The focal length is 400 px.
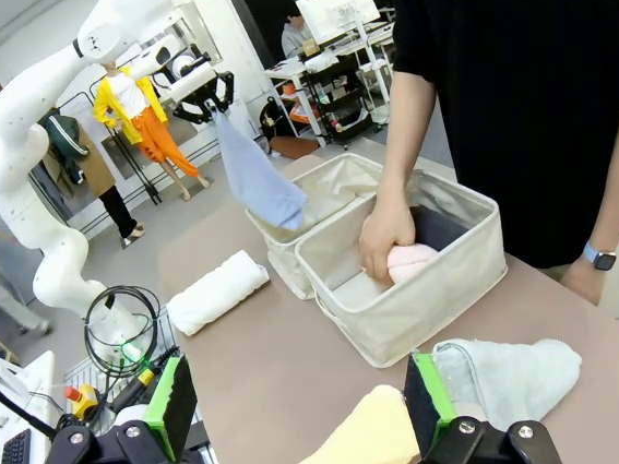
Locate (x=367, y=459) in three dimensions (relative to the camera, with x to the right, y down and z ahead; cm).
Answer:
(6.9, 26.5, 40.9)

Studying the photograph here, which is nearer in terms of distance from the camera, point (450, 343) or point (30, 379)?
point (450, 343)

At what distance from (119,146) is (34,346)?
7.540 ft

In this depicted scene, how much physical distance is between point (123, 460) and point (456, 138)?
67.7 centimetres

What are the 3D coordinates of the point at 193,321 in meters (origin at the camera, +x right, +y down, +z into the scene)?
(-0.235, 0.181, 0.768)

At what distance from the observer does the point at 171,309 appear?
0.78 m

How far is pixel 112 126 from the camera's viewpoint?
3.74 meters

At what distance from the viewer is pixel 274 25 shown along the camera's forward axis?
4.26 metres

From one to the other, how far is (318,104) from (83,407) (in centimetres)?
303.0

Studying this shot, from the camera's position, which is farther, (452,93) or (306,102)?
(306,102)

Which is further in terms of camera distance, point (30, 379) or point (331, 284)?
point (30, 379)

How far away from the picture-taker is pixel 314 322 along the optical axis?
27.53 inches

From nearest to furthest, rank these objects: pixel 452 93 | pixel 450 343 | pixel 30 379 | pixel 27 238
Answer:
pixel 450 343 < pixel 452 93 < pixel 27 238 < pixel 30 379

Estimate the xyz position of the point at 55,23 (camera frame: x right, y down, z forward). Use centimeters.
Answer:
(-276.3, -232.1, 327.9)

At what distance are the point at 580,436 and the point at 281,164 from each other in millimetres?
3408

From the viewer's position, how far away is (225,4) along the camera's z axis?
4.10 metres

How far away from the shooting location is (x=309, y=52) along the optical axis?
11.815ft

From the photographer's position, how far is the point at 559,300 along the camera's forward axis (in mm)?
519

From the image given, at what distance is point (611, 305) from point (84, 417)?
192.9cm

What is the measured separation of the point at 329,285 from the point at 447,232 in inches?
9.32

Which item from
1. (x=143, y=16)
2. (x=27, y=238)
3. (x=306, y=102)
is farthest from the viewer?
(x=306, y=102)

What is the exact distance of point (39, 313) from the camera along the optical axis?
3.36 m

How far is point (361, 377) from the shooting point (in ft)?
1.87
